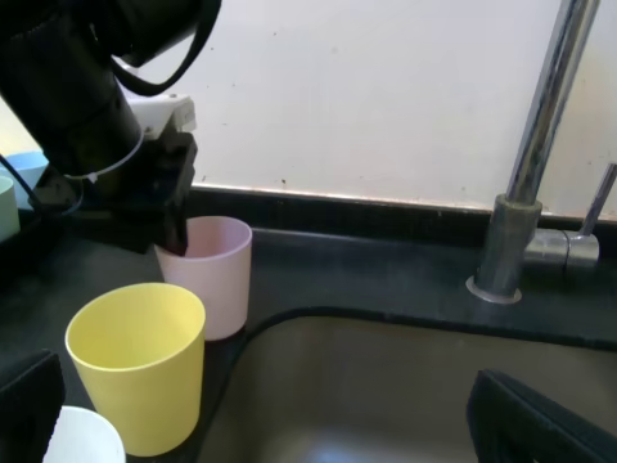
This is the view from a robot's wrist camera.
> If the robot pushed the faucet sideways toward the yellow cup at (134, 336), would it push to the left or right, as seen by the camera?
left
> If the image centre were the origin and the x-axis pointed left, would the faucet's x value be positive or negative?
negative
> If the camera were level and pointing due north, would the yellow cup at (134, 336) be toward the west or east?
west
